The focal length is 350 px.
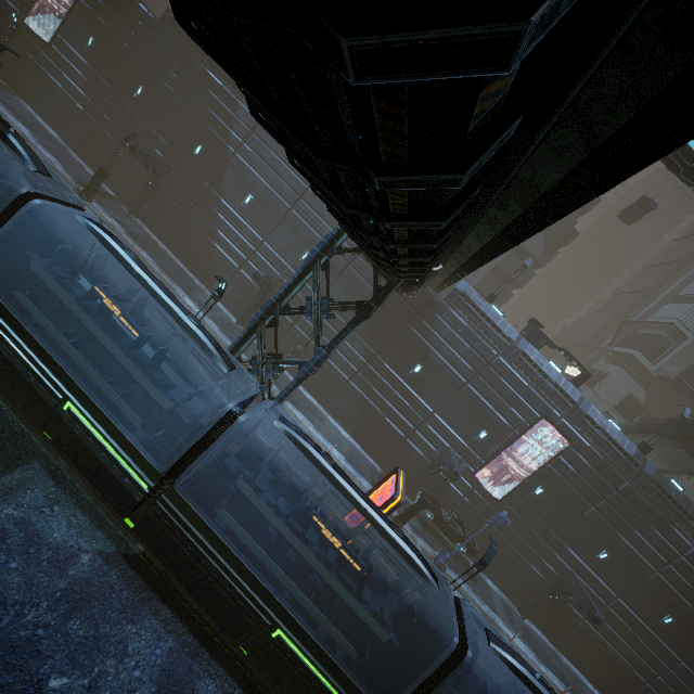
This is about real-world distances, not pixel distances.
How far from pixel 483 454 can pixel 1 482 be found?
82.5ft

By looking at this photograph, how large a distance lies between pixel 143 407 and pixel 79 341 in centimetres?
277

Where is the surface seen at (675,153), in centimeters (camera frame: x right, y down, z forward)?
(1780, -1050, 1883)

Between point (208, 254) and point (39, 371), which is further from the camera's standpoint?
point (208, 254)

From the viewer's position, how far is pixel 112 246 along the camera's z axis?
32.8 feet

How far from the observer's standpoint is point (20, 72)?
93.2 ft

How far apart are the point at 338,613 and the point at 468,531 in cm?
1824

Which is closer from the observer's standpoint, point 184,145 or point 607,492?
point 607,492

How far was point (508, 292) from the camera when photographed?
36656 mm

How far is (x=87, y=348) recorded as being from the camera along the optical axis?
11.6 m

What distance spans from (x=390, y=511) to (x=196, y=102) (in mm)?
30459

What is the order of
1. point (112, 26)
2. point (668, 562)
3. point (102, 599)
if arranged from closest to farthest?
point (102, 599), point (668, 562), point (112, 26)

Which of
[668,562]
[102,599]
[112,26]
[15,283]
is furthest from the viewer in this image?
[112,26]

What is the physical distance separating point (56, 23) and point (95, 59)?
4466 millimetres

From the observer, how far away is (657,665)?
79.7 ft

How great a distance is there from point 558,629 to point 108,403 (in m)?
33.2

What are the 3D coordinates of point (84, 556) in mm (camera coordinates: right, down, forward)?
(-7199, 5745, 9500)

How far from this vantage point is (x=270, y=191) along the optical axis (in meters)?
25.6

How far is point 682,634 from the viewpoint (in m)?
24.0

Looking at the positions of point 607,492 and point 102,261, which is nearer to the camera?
point 102,261

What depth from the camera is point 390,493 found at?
24281 millimetres

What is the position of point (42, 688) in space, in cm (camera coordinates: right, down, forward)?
(-639, 716, 729)

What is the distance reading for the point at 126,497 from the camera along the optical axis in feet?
31.4
